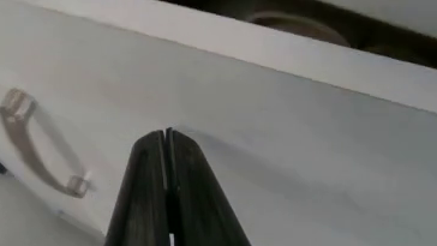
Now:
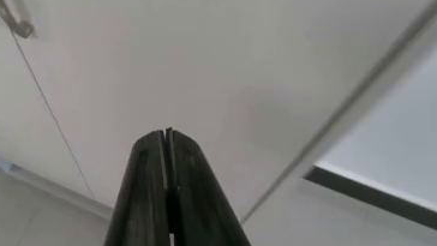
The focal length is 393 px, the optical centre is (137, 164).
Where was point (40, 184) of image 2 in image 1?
[89, 231]
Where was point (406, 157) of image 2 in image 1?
out of view
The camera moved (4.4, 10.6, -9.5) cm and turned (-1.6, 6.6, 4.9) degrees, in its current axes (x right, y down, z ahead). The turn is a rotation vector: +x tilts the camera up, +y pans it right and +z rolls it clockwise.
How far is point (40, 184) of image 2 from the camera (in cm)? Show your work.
Same point in image 1: (89, 231)
Lens distortion: small
With the camera's turn undone = (89, 231) rotated by (1.6, -6.6, -4.9) degrees = (48, 227)
Disparity in y = 227 - 184 = 43 px
Pixels from centre = 227 - 164 = 63 px
Depth = (focal length * move down - pixels from centre * move ahead) / disparity = (393 * 10.6 - 63 * (-9.5)) / 43 = (4165.8 - (-598.5)) / 43 = 4764.3 / 43 = 110.8 cm
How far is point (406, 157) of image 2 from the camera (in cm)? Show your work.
Same point in image 1: out of view, so can't triangulate
Estimated depth: about 85.7 cm
